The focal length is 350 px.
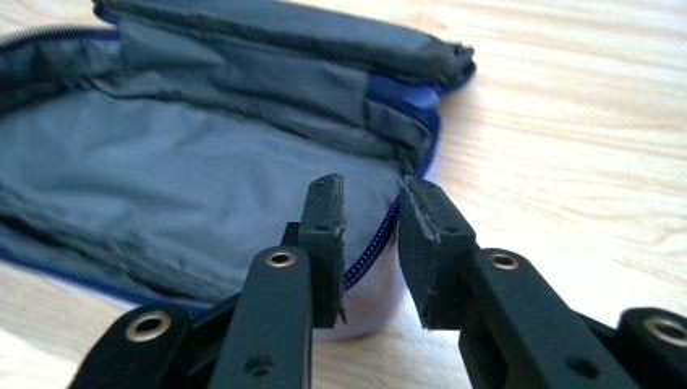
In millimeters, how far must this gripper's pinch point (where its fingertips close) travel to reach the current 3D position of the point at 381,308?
38

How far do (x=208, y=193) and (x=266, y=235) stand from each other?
0.040 meters

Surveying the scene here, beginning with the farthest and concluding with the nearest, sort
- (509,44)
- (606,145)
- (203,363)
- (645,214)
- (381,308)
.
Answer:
(509,44)
(606,145)
(645,214)
(381,308)
(203,363)

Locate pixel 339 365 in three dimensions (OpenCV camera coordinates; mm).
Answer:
(-1, 58, 120)

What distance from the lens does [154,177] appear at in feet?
0.556

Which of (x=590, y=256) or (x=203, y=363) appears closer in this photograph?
(x=203, y=363)

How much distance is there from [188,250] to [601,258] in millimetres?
165

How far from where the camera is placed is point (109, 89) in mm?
205

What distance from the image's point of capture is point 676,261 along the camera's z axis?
5.42 inches

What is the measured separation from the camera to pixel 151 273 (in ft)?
0.433

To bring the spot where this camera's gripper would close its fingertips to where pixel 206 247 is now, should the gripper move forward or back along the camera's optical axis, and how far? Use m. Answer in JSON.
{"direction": "forward", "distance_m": 0.029}

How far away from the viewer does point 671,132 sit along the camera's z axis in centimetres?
17.8

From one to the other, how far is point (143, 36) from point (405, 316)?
0.198 meters

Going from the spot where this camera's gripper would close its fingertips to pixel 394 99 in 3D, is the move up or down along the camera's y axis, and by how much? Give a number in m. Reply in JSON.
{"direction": "up", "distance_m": 0.051}

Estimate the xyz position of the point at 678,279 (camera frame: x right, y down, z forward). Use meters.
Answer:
(0.128, 0.032, 0.133)

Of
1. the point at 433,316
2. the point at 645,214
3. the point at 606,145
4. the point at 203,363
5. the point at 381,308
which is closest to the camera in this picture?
the point at 203,363

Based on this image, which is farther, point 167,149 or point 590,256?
point 167,149

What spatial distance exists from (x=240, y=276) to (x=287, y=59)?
0.105m

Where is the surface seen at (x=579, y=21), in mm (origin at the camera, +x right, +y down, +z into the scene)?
(166, -121, 243)

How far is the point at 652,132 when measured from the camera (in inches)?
7.05

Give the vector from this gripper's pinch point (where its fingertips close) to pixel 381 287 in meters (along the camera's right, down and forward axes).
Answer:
(0.005, 0.024, 0.011)

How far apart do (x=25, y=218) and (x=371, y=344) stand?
163 millimetres

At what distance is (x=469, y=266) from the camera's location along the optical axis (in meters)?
0.075

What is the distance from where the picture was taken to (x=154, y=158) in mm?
177

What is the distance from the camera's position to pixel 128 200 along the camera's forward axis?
162 millimetres

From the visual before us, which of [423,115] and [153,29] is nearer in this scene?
[423,115]

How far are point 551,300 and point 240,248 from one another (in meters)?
0.110
